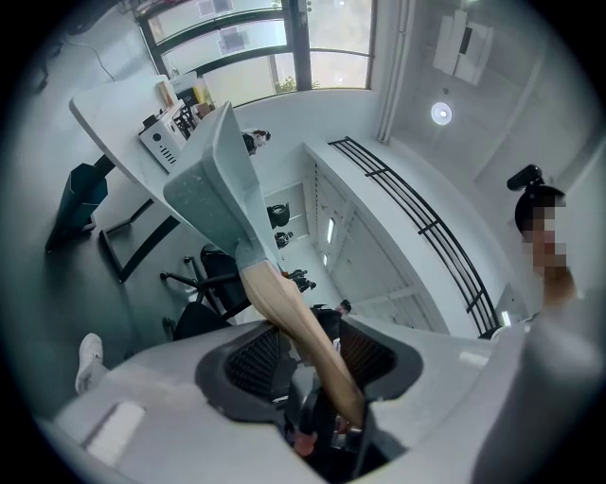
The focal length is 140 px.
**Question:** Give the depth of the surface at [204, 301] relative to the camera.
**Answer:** 3.7 ft

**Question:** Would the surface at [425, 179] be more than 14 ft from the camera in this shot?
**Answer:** no

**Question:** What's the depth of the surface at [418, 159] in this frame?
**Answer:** 8.6 ft

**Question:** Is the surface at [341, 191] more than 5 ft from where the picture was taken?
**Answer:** yes

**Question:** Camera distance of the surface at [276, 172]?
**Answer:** 10.9 ft

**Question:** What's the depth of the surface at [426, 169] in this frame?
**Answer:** 8.3 ft

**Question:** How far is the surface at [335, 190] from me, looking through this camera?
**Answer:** 10.4 ft

